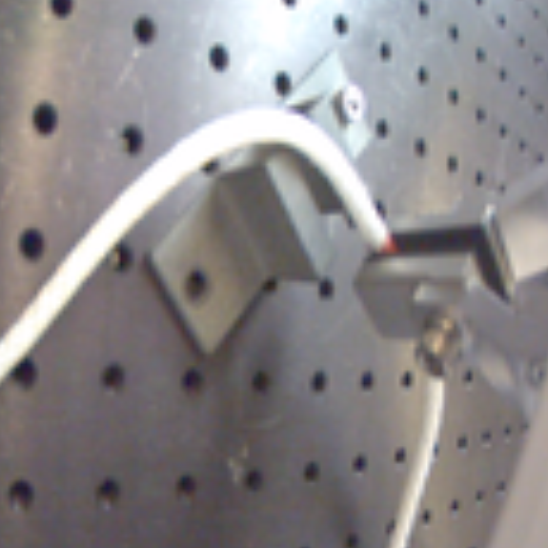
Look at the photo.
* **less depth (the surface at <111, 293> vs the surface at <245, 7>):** the surface at <111, 293>
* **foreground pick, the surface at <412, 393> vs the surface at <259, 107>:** the surface at <259, 107>
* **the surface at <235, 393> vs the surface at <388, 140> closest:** the surface at <235, 393>
